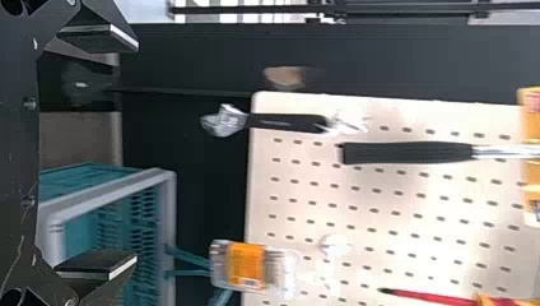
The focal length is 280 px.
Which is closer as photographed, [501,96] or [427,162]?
[427,162]

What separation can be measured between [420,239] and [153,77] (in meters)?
0.491

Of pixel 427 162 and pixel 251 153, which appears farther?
pixel 251 153

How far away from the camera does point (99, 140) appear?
465 mm

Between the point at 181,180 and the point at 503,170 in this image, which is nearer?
the point at 503,170

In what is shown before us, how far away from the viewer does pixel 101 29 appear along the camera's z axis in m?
0.119

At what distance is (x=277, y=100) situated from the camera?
1.304 ft

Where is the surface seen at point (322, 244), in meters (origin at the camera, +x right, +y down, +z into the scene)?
(0.078, 0.138, 0.411)

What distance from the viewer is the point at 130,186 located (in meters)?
0.328

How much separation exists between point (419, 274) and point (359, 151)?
0.223m

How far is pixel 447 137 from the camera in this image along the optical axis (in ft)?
1.180

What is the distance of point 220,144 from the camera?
1.520 feet

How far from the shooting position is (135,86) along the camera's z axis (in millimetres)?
486

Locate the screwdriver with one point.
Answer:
[440,298]

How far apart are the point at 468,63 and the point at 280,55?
0.255 m

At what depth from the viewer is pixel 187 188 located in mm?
491

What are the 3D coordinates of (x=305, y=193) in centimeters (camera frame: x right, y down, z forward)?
(5.1, 6.1, 40.8)

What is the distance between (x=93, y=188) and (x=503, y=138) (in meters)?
0.496

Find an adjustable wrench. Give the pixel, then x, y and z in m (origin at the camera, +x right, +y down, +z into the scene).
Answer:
[280,123], at (0.013, -0.036, 0.340)
